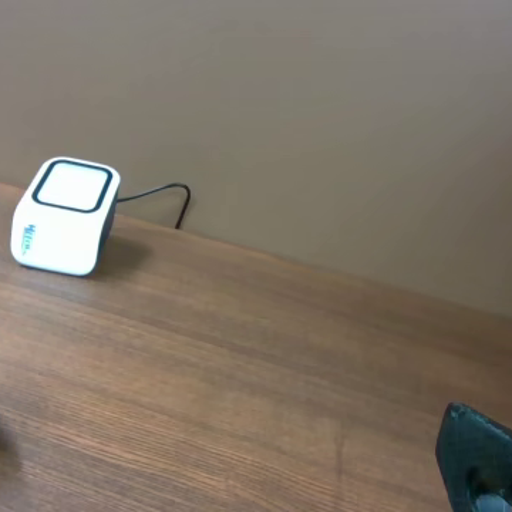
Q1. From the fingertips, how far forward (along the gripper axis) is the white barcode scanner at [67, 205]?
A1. roughly 37.7 centimetres

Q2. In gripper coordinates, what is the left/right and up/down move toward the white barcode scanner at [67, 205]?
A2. 15.5 centimetres to the left / 7.9 centimetres down

